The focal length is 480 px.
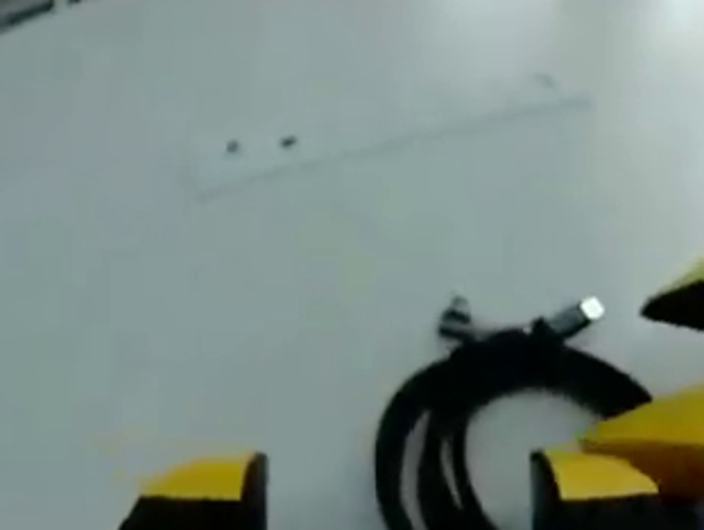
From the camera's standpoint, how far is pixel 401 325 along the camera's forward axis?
19.2cm

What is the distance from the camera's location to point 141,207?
248 mm

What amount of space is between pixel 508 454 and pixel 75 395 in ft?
0.565

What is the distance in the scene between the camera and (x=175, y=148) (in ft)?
0.935

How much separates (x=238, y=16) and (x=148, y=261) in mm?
341

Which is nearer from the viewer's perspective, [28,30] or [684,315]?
[684,315]

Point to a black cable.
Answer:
(519, 370)

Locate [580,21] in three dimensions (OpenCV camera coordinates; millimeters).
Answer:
(244, -265, 431)

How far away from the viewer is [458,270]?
209 millimetres

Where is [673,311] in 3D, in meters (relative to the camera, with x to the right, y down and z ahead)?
(0.108, 0.017, 0.136)

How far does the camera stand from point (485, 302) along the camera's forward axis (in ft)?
0.646

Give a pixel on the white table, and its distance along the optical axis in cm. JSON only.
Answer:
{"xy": [105, 286], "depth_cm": 21.2}

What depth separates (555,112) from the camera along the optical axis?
0.297 meters

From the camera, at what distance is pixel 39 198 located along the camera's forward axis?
0.262 m

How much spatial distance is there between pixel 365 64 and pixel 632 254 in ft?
0.795

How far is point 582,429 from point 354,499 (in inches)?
3.40

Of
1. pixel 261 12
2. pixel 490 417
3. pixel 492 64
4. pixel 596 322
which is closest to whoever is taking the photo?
pixel 490 417

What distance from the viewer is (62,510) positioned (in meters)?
0.140

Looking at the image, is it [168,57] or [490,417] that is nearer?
[490,417]
